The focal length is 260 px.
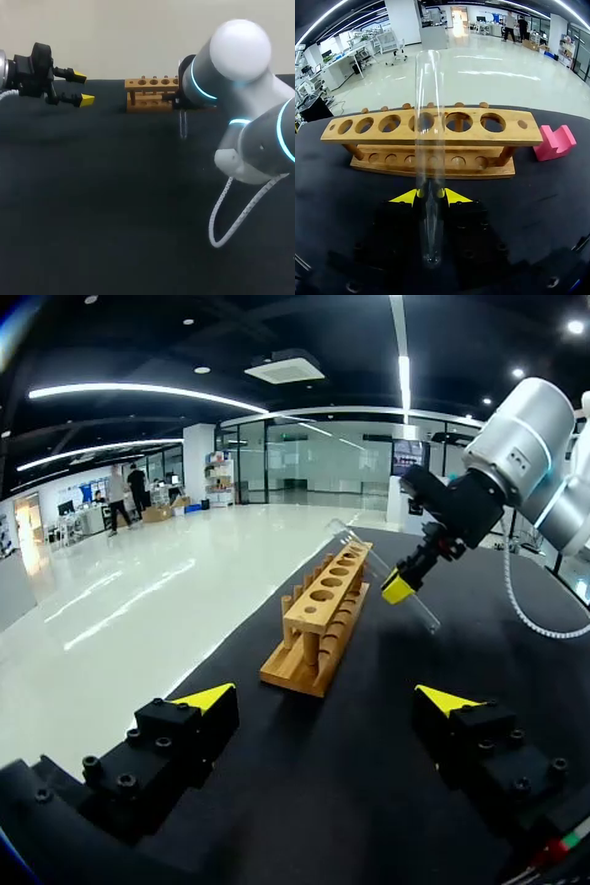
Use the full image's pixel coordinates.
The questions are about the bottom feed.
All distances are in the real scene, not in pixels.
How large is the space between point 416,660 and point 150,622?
2.159m

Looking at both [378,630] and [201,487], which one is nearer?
[378,630]

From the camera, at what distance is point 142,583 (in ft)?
8.771

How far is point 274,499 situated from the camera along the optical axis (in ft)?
20.463

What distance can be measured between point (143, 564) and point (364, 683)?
3770 mm

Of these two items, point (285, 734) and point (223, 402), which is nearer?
point (285, 734)

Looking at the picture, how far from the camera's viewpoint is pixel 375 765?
162 mm

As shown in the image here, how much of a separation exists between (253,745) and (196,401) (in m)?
6.125

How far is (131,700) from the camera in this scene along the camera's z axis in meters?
1.166

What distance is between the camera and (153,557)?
3495mm

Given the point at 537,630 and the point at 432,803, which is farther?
the point at 537,630

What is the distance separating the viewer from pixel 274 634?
340 mm

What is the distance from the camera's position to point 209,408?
4.676 m

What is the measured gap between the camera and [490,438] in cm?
19.0

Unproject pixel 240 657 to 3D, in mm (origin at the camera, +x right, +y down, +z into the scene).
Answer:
(-67, 79, 299)

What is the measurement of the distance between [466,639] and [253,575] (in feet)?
8.306

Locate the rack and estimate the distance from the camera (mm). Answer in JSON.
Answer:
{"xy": [323, 617], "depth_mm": 215}

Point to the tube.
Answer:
(427,612)

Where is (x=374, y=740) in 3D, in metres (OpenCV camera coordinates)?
(0.062, 0.127, 0.184)
